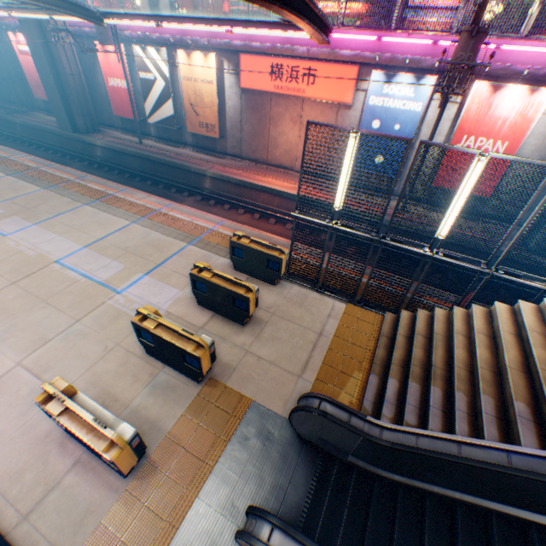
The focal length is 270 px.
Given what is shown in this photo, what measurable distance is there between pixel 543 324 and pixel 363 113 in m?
11.8

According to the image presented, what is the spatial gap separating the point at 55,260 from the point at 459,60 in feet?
51.7

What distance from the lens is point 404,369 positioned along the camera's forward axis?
21.2 feet

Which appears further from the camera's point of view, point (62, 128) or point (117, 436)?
point (62, 128)

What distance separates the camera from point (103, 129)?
74.6ft

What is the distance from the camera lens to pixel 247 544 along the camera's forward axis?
12.6ft

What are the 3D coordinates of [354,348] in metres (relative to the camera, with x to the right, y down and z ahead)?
(2.23, 2.07, 7.47)

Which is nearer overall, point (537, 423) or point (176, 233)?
point (537, 423)

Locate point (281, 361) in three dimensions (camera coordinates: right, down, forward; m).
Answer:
(0.21, 2.27, 7.02)

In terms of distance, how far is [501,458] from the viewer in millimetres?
3664

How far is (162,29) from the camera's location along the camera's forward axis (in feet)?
54.6

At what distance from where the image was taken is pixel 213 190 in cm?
1717

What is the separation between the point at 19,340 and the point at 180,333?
4.62 meters

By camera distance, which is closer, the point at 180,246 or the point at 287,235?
the point at 180,246

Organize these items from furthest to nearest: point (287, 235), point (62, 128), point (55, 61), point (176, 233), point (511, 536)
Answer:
point (62, 128), point (55, 61), point (287, 235), point (176, 233), point (511, 536)

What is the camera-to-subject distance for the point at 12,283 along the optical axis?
848cm

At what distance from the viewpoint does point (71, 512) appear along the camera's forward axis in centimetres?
456

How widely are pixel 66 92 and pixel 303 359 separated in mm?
24988

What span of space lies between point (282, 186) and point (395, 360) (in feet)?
39.5

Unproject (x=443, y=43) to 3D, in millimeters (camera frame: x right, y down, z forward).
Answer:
(7155, -9630, 11477)

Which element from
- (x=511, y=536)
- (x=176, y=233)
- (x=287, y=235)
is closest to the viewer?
(x=511, y=536)

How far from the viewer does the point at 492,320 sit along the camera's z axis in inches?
254

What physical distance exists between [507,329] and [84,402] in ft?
28.3
